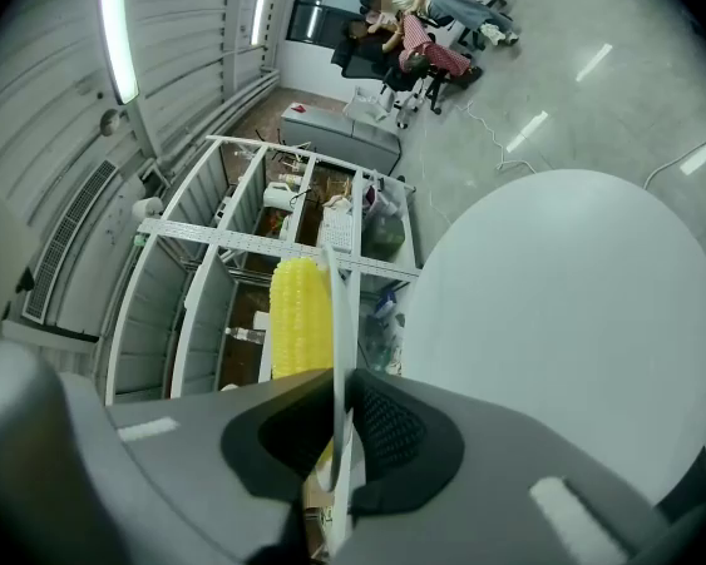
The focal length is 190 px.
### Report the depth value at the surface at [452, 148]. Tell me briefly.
Approximately 115.6 cm.

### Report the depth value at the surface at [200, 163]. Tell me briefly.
101.0 cm, roughly.

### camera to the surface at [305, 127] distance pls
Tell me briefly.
166.5 cm, roughly.

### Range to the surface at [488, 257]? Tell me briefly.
I'd say 23.2 cm.

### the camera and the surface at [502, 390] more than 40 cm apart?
No.

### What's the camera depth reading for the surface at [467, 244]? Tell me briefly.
The surface at [467, 244] sits about 27.2 cm away.

